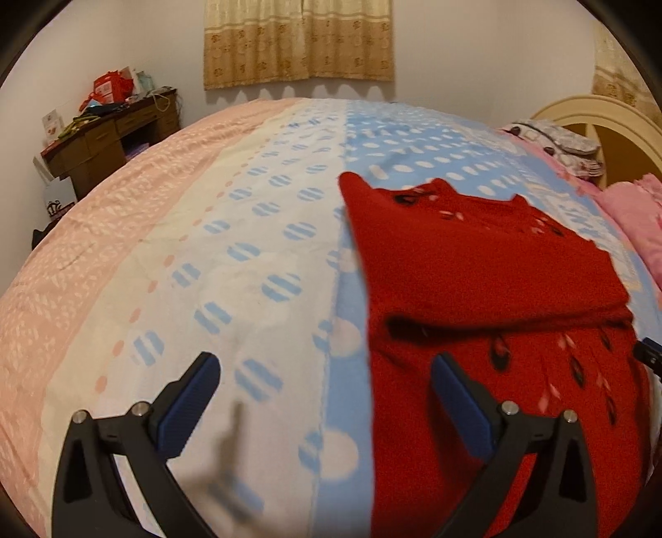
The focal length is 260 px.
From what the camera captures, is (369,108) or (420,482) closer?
(420,482)

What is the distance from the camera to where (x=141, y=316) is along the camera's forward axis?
0.528 ft

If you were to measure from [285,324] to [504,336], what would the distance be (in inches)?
6.11

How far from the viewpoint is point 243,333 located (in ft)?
0.516

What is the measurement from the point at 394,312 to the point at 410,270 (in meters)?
0.035

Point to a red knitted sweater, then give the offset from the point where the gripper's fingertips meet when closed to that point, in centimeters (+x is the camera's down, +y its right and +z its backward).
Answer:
(475, 265), offset (-4.8, 12.0, -4.3)

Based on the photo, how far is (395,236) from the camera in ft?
0.567

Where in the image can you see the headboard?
(599, 120)

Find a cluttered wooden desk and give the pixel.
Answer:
(103,132)

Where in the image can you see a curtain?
(298,37)

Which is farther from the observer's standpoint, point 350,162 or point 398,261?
point 350,162

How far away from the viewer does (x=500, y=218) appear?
0.824ft

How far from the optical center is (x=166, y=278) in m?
0.190

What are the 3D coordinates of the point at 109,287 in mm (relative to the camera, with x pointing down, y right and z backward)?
(5, -207, -180)

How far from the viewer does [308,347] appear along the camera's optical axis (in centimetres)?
15.2

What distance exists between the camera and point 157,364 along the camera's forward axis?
136mm

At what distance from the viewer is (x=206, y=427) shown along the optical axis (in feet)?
0.372

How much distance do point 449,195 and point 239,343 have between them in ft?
0.908

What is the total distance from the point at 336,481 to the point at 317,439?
0.026 m

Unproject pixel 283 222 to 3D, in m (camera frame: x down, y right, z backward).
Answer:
(-0.059, -0.040, -0.243)
